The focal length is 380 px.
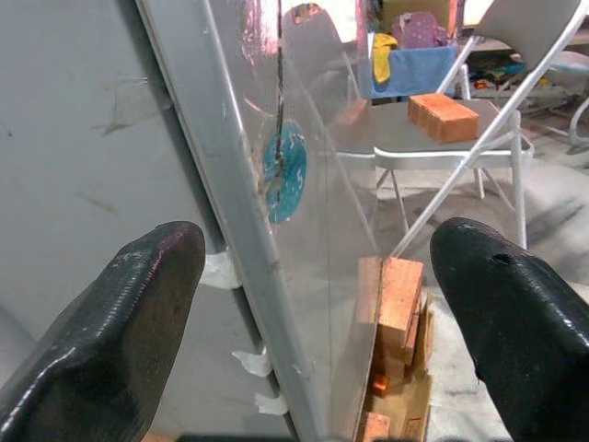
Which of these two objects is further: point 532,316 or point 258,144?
point 258,144

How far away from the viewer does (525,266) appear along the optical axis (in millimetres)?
68

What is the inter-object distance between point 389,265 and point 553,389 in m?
0.89

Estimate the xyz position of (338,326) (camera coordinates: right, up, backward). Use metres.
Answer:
(0.051, -0.131, -0.461)

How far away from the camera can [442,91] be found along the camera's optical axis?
1.19 metres

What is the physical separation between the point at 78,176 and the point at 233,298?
0.15 metres

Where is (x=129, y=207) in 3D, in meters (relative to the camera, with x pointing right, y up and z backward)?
(-0.122, 0.009, -0.274)

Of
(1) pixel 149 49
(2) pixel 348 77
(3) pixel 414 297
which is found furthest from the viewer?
(3) pixel 414 297

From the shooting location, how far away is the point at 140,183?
0.25 m

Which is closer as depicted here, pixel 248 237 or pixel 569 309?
pixel 569 309

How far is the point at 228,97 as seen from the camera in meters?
0.20

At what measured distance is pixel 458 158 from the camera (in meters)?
0.90

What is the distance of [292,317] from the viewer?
0.31 metres

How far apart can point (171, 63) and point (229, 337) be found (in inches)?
9.63

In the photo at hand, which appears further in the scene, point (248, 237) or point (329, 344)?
point (329, 344)

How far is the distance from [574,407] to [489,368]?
0.02 metres

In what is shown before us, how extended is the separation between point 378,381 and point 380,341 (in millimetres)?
125

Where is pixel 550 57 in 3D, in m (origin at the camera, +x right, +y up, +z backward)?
(0.497, 0.318, -0.730)

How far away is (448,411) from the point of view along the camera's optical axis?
2.709 feet

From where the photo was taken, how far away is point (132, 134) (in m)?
0.23

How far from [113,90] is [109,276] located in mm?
181

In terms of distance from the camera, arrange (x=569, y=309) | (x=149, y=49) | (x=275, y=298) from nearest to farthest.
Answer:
(x=569, y=309), (x=149, y=49), (x=275, y=298)

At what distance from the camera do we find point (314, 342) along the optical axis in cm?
36.9
